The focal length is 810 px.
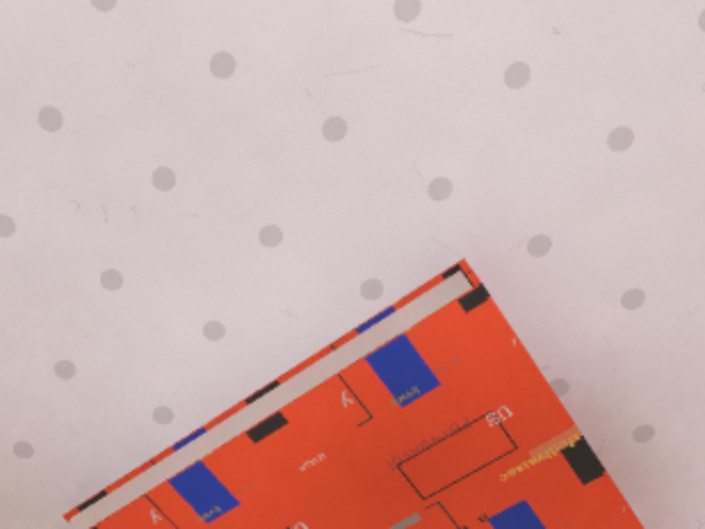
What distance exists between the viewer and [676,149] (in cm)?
22.3

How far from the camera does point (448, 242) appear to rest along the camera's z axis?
0.734 ft

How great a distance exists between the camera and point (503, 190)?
221 mm

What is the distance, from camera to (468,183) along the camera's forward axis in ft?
0.717

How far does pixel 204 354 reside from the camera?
0.740ft

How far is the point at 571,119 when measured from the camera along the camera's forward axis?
0.710 ft

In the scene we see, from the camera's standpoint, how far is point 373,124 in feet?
0.688

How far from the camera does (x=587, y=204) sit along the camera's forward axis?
225 millimetres
